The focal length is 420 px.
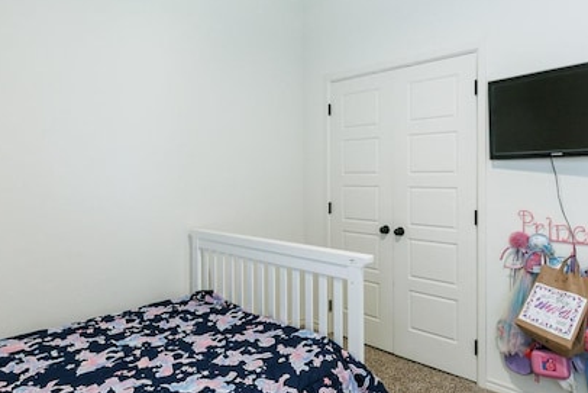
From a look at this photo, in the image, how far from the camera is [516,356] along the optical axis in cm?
218

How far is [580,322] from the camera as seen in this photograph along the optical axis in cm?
180

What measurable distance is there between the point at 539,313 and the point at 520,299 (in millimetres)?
183

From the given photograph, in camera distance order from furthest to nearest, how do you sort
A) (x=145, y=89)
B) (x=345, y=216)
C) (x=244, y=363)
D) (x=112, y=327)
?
1. (x=345, y=216)
2. (x=145, y=89)
3. (x=112, y=327)
4. (x=244, y=363)

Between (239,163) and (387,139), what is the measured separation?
41.3 inches

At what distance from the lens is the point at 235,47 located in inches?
117

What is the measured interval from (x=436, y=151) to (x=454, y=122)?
8.2 inches

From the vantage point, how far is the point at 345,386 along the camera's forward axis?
167 cm

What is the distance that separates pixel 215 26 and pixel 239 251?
152 cm

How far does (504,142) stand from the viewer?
2186 mm

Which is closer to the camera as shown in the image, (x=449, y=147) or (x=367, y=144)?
(x=449, y=147)

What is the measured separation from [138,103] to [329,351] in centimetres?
176

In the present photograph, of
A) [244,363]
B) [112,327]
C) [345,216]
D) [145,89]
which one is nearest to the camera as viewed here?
[244,363]

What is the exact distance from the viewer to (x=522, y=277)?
84.7 inches

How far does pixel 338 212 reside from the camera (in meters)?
3.23

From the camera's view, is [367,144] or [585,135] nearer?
[585,135]

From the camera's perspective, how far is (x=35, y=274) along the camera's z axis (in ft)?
7.29

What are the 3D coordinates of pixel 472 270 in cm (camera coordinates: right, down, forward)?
(107, 44, 243)

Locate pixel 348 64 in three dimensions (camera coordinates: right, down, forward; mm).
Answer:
(413, -979, 3073)

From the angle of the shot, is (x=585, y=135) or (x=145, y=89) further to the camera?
(x=145, y=89)

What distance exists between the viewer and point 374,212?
9.81ft

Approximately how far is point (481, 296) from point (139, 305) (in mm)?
1991

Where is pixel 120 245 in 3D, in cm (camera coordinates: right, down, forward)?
(-95, 27, 250)
